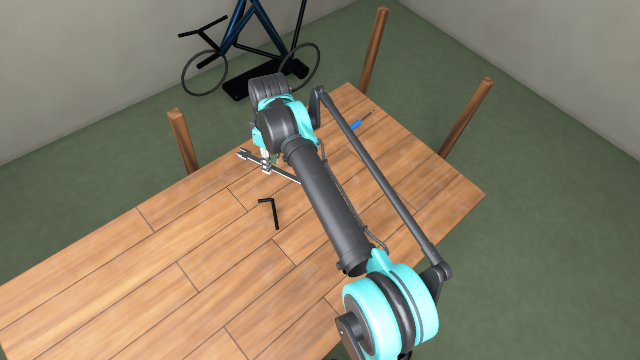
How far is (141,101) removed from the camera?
7.923ft

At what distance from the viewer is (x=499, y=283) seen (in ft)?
6.527

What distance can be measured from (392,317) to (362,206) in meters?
0.799

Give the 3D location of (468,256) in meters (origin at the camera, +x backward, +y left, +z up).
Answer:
(-2.056, -0.818, -0.421)

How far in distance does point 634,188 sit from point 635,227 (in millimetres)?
317

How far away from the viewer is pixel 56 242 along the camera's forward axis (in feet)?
6.124

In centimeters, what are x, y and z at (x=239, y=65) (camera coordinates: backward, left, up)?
(-268.9, 58.0, 82.4)

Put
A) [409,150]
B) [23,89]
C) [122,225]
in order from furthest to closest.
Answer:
1. [23,89]
2. [409,150]
3. [122,225]

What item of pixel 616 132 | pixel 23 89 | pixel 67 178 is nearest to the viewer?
pixel 23 89

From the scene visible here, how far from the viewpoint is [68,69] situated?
1964 millimetres

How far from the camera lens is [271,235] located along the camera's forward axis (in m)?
1.171

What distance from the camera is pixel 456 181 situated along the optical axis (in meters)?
1.359

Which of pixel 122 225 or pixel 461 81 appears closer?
pixel 122 225

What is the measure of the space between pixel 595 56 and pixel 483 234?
4.739 ft

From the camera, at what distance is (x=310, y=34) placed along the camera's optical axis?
296.3cm

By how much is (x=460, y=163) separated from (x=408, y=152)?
1.150 meters

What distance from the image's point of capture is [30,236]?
6.134 ft

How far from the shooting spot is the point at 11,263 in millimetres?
1790

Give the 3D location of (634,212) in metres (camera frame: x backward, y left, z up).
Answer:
(-2.337, -1.968, -0.203)

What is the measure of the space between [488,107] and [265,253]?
2236 millimetres

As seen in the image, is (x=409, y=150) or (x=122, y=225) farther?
(x=409, y=150)

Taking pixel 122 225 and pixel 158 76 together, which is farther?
pixel 158 76

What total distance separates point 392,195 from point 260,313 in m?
0.657
